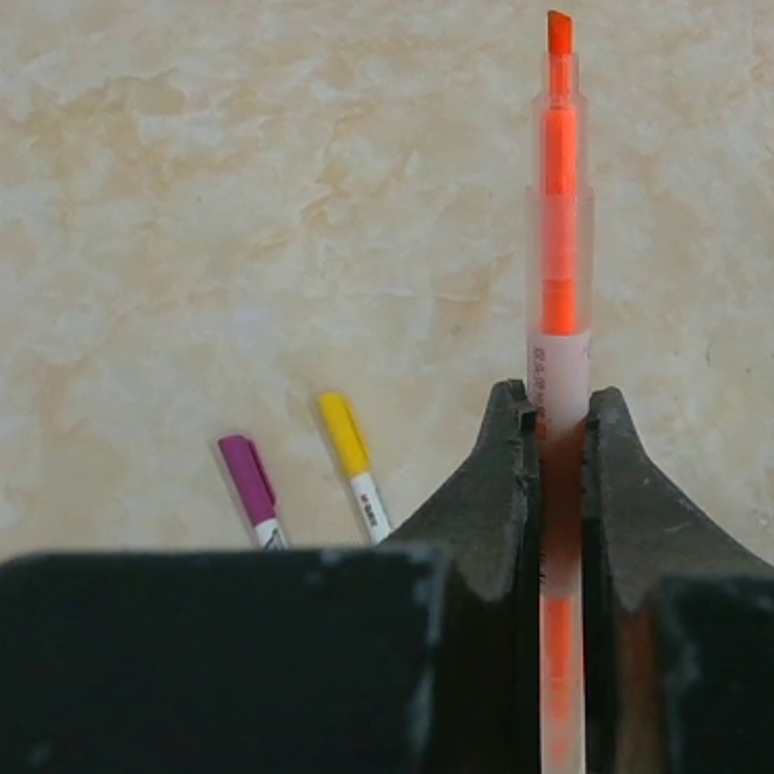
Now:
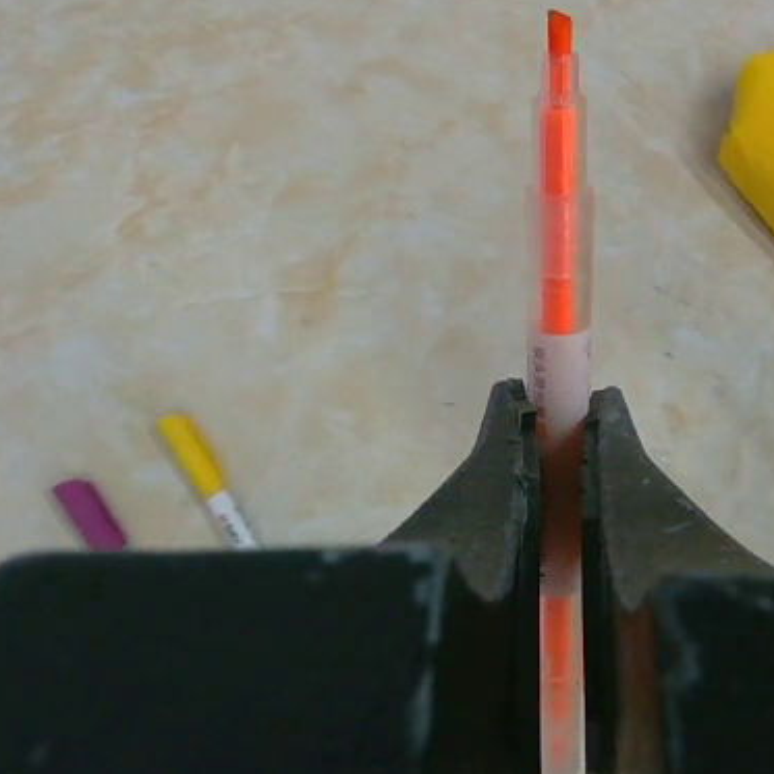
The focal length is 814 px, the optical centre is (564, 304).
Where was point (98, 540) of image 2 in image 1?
[250, 497]
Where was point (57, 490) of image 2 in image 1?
[220, 443]
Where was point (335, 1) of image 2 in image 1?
[518, 35]
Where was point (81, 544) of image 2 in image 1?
[234, 497]
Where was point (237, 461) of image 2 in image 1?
[379, 447]
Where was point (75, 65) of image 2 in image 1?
[286, 55]
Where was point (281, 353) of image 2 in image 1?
[431, 354]
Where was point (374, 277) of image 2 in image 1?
[522, 298]
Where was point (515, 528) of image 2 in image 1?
on the gripper
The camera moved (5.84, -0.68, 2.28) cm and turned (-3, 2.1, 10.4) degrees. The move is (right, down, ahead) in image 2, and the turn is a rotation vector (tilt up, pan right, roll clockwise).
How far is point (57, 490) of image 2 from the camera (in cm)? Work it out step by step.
In image 1: (220, 443)
Lens distortion: too large to triangulate
Estimated depth ~ 33.6 cm
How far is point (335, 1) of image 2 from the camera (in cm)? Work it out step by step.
In image 1: (518, 35)
Lens distortion: small
Corrected for the turn = (518, 35) rotated by (3, -2.1, -10.4) degrees = (434, 2)
Parallax in x = 434 - 335 = 99 px
Pixels from centre = 434 - 564 = -130 px
Depth = (focal length * move right - pixels from centre * move ahead) / parallax = (814 * 5.84 - (-130) * 2.28) / 99 = (4753.76 - (-296.4)) / 99 = 5050.16 / 99 = 51.0 cm
